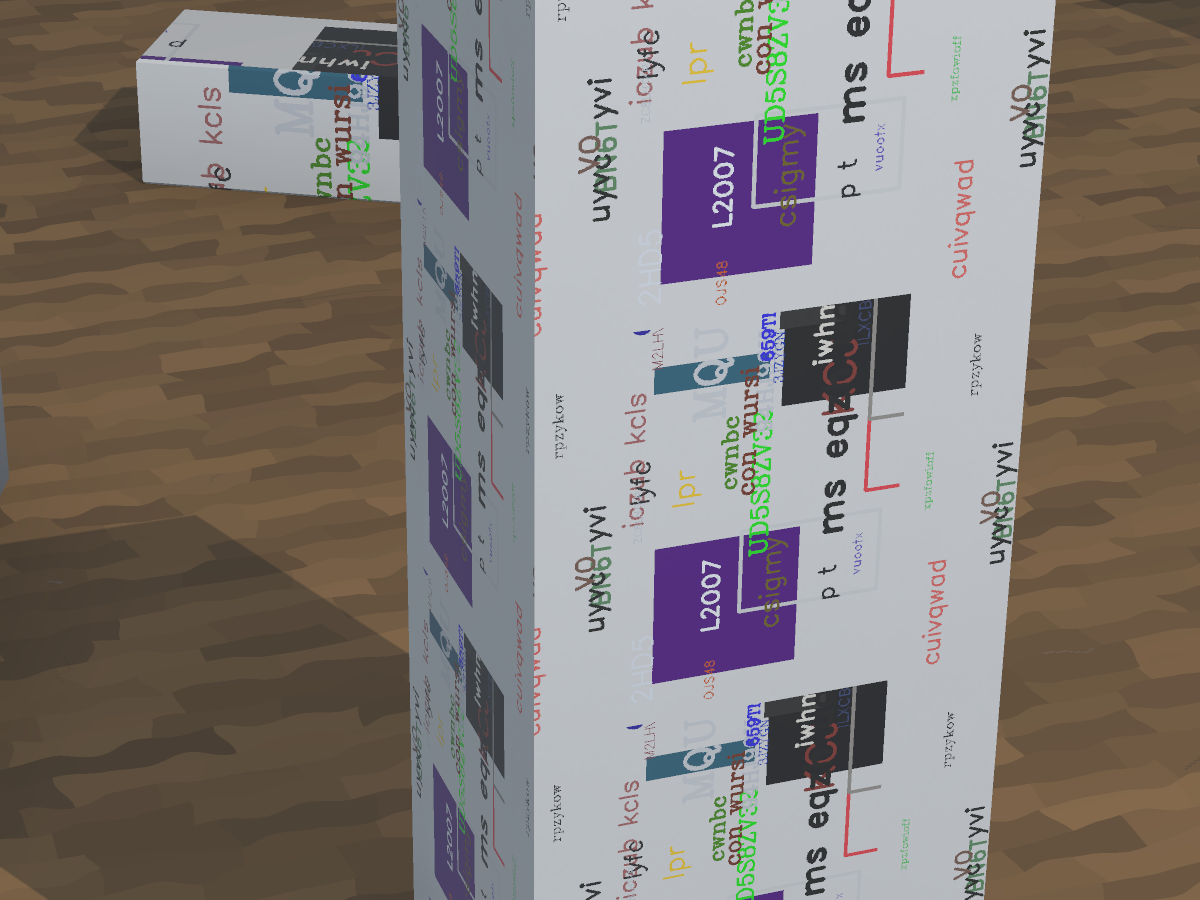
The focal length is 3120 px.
From the viewpoint of this photo, the spot at (286, 60) is 85 centimetres away.
A string stretched from the spot at (884, 721) to the spot at (537, 442) would measure 8 centimetres.
The depth of the spot at (578, 771) is 45 centimetres.
From where the picture was taken, the spot at (884, 721) is about 46 centimetres away.
In camera coordinates, the spot at (537, 442) has a depth of 42 centimetres.
The segment joining the spot at (302, 146) and the spot at (758, 490) has a length of 44 centimetres.
The z-distance from the camera to the spot at (758, 490) is 44 centimetres.
